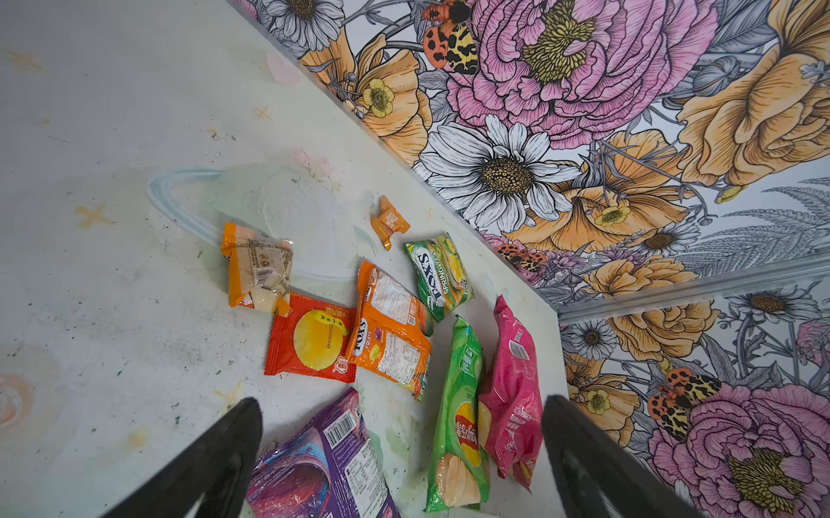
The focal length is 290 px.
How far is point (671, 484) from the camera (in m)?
0.63
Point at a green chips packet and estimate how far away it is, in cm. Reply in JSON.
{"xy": [445, 288], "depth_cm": 50.3}
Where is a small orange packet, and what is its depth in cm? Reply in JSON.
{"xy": [390, 348], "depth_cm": 37.1}
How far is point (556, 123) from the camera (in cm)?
50.2
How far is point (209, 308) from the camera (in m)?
0.28
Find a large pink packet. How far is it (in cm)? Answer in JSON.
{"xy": [508, 396], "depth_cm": 43.5}
